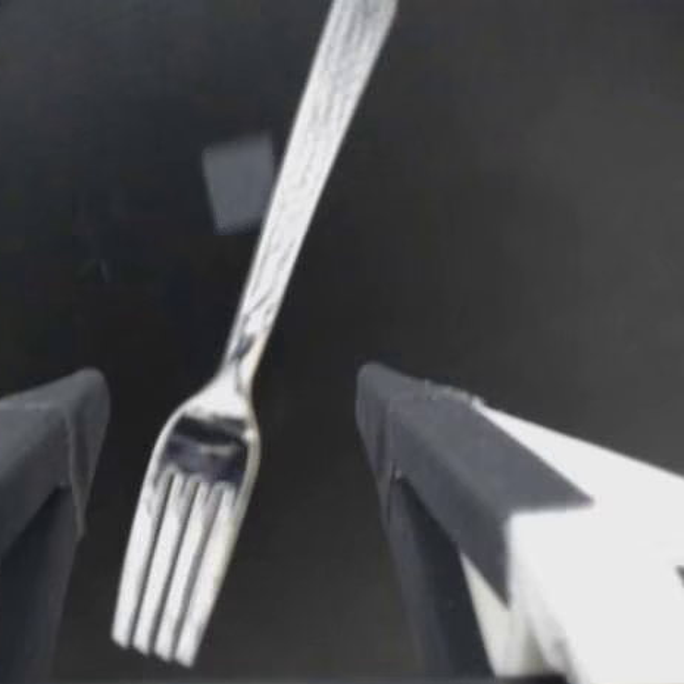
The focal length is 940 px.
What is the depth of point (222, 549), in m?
0.25
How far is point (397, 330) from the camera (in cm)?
25.3
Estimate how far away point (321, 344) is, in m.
0.25
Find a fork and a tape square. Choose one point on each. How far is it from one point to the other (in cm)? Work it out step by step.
Fork: at (228, 425), depth ≈ 24.9 cm
Tape square: at (239, 183), depth ≈ 24.7 cm
Difference in the image plane ≈ 6.4 cm
Depth difference = 24.9 - 24.7 = 0.2 cm
Total distance = √(difference in the image plane² + depth difference²) = √(6.4² + 0.2²) = 6.4 cm
